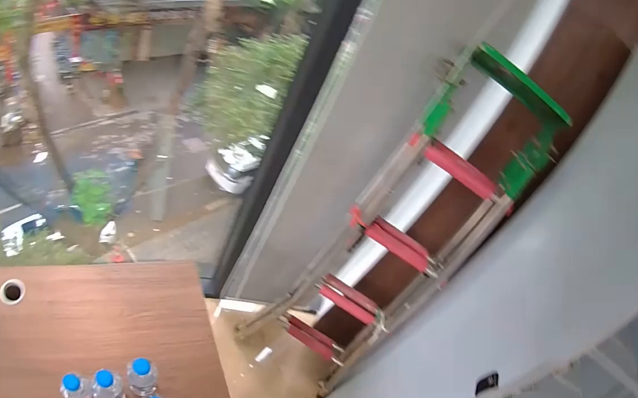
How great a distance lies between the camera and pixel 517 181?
0.781 meters

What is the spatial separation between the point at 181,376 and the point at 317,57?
2.600ft

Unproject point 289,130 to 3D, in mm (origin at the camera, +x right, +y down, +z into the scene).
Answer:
(-80, -188, 946)

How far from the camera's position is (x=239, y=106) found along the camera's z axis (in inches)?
260.34

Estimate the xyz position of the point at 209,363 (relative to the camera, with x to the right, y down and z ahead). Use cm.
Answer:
(-22.9, 36.8, 67.8)

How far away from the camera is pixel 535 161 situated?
742mm

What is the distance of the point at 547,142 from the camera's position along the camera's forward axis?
2.346ft

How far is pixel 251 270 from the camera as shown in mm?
1288

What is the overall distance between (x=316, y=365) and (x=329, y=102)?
47.35 inches

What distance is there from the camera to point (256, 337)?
1.476 m

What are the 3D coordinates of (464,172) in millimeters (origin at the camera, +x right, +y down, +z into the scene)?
(388, -69, 859)

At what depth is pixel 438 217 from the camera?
3.750ft

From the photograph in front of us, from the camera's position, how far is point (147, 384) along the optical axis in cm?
50.5

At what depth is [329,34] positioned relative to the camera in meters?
0.753
